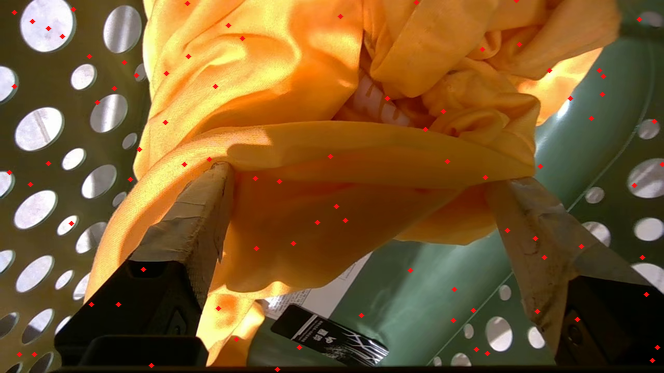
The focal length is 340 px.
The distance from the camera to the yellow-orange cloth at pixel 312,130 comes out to 4.4in.
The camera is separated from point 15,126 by 4.8in.
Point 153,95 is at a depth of 5.9in.
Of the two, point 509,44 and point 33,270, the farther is point 33,270.
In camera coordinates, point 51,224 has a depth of 6.2in.
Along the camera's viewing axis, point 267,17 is 5.1in out.
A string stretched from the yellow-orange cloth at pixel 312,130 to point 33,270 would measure 6.3in.
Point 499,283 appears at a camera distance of 8.6in.
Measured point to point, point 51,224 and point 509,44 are 8.3in apart.
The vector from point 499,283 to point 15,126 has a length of 10.2in.
